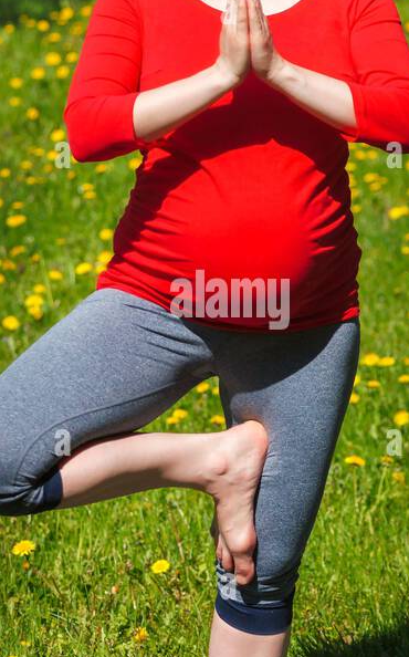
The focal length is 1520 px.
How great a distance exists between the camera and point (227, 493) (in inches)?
112

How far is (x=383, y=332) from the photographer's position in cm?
584

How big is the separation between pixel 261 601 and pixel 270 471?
280mm

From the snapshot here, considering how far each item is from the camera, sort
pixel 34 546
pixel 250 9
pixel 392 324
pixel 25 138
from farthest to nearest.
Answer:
pixel 25 138 > pixel 392 324 > pixel 34 546 > pixel 250 9

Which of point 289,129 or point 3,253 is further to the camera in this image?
point 3,253

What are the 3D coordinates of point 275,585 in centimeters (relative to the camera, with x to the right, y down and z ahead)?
(14, 50, 297)

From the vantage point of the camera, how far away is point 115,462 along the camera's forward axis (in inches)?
110

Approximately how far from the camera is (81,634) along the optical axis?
3.99m

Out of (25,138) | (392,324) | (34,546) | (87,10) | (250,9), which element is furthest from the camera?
(87,10)

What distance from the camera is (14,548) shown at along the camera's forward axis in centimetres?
431

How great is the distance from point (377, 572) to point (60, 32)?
5.99 meters

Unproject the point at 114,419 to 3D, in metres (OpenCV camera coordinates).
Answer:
(-0.17, 0.17, 2.83)

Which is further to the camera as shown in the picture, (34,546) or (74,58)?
(74,58)

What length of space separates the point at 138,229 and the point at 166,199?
102 mm

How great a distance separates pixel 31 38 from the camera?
9.24 metres

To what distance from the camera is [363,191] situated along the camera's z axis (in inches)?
293

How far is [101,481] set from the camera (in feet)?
9.14

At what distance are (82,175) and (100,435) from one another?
4660 millimetres

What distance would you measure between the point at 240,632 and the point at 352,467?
1861 mm

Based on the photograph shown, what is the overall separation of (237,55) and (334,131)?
1.20 ft

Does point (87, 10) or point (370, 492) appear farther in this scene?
point (87, 10)

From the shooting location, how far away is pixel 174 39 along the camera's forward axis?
9.28ft

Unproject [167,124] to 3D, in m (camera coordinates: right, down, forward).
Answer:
(-0.06, -0.36, 2.66)
